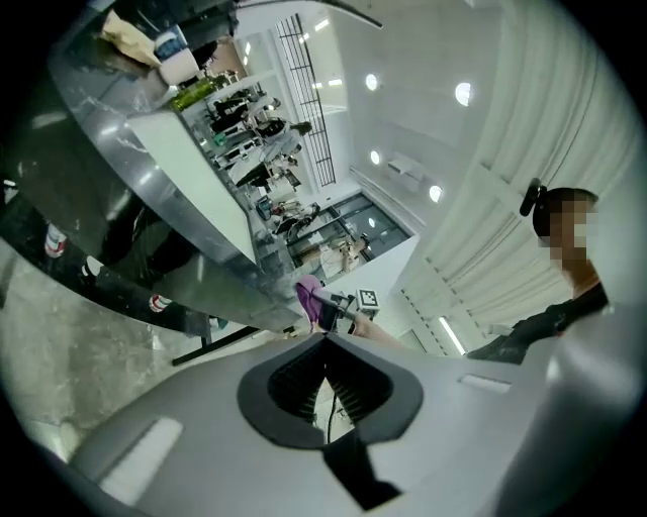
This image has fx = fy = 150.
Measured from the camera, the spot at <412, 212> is 16 ft away.
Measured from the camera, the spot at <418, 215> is 16 ft away.
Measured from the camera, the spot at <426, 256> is 8 ft away.
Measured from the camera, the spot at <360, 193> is 21 ft away.
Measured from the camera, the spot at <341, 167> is 21 ft away.
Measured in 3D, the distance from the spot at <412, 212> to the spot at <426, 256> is 11 ft.
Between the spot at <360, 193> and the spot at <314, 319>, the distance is 23 ft.
